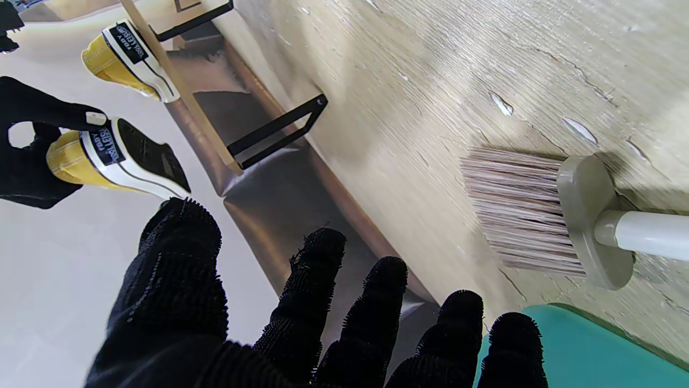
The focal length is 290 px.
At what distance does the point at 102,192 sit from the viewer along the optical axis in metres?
0.584

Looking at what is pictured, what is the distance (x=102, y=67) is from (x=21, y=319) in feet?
1.511

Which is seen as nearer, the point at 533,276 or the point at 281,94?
the point at 533,276

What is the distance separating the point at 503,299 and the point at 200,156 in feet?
1.870

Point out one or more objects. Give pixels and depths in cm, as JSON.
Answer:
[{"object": "white handle", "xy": [646, 232], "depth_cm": 11.8}]

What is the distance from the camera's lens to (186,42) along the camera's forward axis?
745 millimetres

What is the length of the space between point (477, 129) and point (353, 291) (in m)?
0.365

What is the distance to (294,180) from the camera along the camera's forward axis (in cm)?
57.5

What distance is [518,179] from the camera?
170 millimetres

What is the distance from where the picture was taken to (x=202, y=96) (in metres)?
0.691

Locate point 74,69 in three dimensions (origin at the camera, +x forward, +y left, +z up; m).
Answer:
(0.662, 0.599, 0.312)

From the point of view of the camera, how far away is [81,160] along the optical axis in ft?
0.847

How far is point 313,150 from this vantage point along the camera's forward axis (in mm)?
597

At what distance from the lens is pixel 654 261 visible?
0.142 m

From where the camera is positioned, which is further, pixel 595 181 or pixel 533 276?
pixel 533 276

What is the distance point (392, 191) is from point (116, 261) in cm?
50.6

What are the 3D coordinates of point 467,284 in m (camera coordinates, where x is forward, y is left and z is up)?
(0.333, -0.148, -0.089)

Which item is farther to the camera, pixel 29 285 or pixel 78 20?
pixel 78 20
